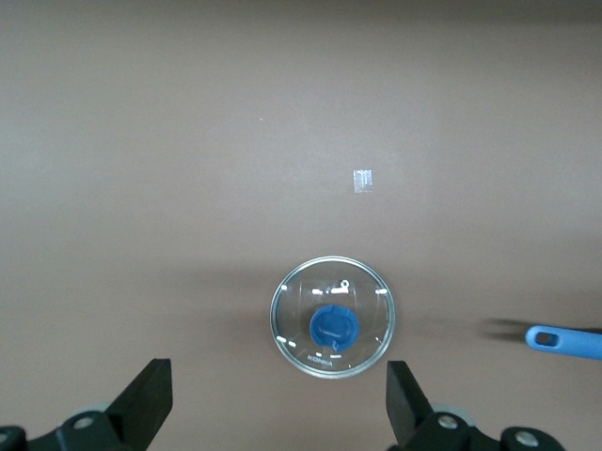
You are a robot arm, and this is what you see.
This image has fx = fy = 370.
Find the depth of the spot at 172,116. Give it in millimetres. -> About 493 millimetres.
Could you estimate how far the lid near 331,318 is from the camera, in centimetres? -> About 46.2 centimetres.
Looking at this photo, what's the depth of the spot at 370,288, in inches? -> About 19.9 inches.
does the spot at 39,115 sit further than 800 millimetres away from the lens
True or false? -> False.
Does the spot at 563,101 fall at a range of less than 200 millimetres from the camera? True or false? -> False.
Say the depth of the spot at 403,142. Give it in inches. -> About 19.3 inches.
